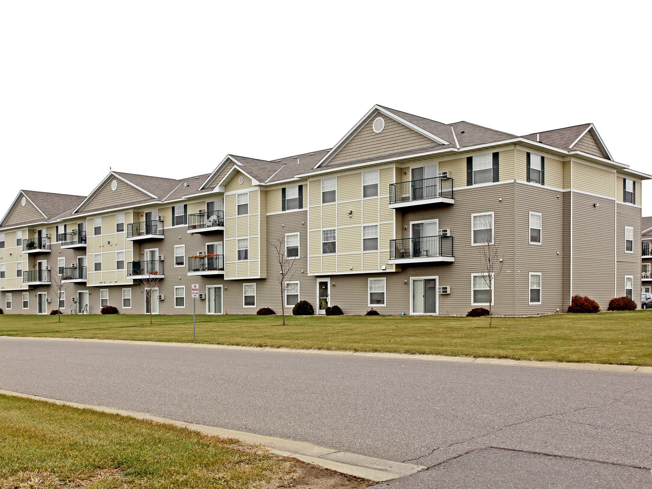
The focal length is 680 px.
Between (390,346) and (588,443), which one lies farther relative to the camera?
(390,346)

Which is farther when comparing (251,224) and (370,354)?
(251,224)

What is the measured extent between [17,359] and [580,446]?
1567 centimetres

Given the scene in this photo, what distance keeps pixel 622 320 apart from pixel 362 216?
15534 millimetres

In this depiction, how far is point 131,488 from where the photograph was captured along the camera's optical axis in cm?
577

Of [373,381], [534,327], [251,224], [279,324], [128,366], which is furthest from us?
[251,224]

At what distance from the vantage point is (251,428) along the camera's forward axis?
28.1 feet

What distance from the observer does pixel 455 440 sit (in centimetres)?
766

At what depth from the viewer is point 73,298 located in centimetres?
6119

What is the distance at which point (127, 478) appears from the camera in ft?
19.7

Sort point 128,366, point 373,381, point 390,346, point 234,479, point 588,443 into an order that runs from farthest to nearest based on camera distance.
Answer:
1. point 390,346
2. point 128,366
3. point 373,381
4. point 588,443
5. point 234,479

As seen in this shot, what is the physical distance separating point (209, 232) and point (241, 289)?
505 cm

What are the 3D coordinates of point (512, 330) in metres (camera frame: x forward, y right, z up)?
(24.05, 6.54, -3.01)

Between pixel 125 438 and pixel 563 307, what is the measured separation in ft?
107

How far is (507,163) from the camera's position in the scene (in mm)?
33596

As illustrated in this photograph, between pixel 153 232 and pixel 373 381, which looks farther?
pixel 153 232

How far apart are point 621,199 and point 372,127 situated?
15.5 metres

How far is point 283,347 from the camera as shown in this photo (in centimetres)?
2057

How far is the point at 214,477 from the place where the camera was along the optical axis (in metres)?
6.03

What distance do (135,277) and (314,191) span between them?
19.3 m

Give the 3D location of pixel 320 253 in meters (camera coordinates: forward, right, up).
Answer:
(40.97, -0.31, -0.54)

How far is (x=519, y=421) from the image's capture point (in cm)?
858

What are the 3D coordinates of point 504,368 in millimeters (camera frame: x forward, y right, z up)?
(14492, 3764, -2612)
